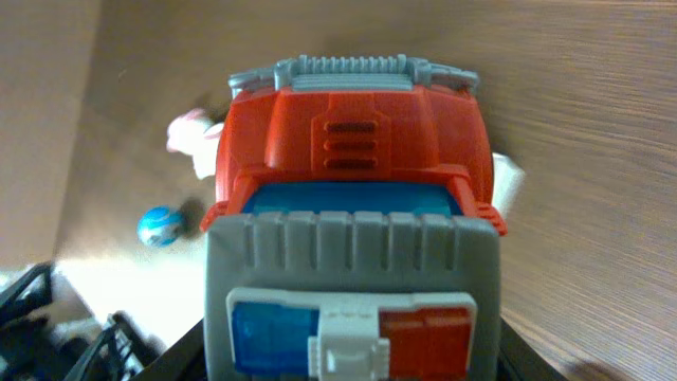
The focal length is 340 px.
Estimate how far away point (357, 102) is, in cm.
6.8
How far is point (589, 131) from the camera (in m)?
0.25
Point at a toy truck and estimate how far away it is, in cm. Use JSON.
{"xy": [353, 225], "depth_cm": 5.9}
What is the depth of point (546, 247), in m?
0.26
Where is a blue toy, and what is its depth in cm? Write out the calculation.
Location: (161, 227)
Edges: (146, 212), (174, 240)
Span in pixels = sqrt((174 - 146)**2 + (240 - 212)**2) = 40 px
True span ~ 5.6 cm
Depth = focal length * true span / span in pixels = 340 * 5.6 / 40 = 47.6 cm
